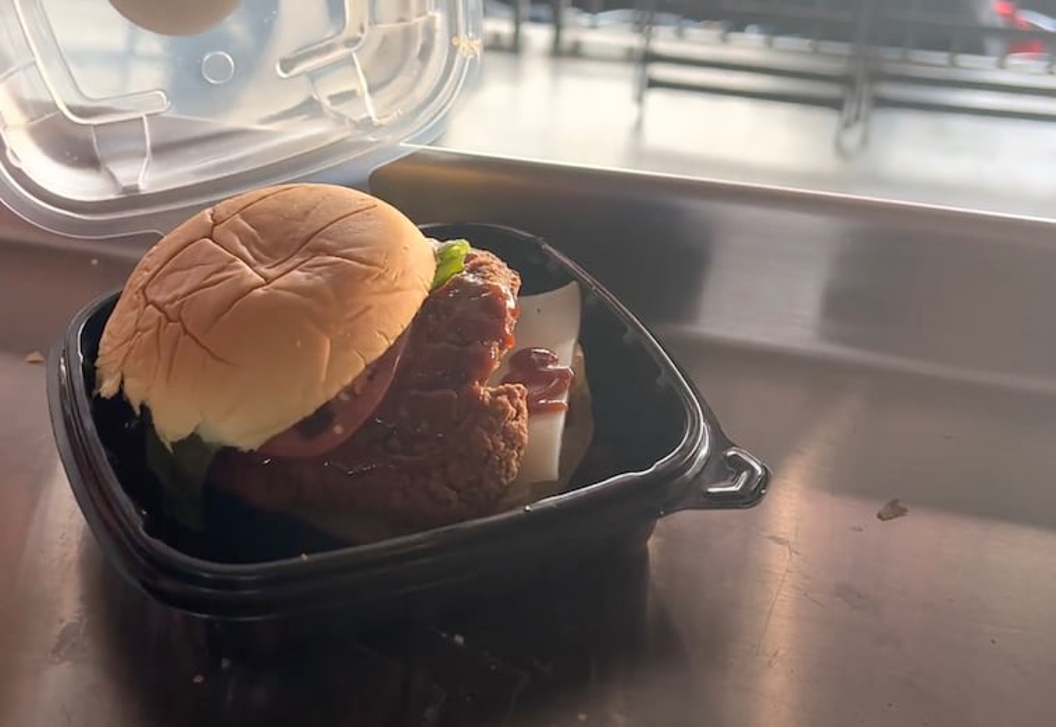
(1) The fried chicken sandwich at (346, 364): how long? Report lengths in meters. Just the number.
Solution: 0.145
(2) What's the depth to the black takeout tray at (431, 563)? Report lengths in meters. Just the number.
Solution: 0.464
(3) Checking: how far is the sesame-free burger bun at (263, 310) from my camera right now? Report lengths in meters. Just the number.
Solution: 0.475
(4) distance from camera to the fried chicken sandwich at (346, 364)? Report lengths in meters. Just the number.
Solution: 0.474
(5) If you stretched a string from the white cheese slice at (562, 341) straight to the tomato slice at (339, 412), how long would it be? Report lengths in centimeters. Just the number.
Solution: 10.9
